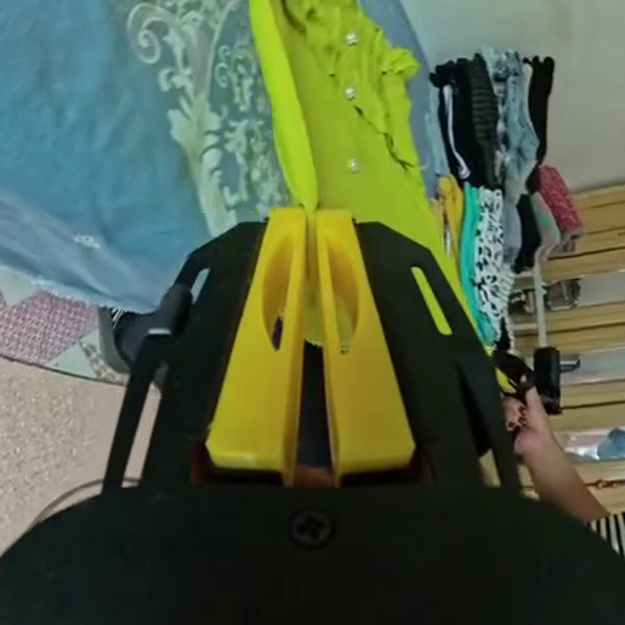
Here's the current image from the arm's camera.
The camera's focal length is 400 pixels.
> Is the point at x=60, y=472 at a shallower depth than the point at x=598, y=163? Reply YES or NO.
YES
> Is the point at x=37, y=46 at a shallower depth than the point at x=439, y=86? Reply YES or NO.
YES
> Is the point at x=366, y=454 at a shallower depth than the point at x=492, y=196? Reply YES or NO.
YES
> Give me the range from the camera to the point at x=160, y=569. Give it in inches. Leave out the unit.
2.0
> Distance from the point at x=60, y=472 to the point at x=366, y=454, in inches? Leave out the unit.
39.0
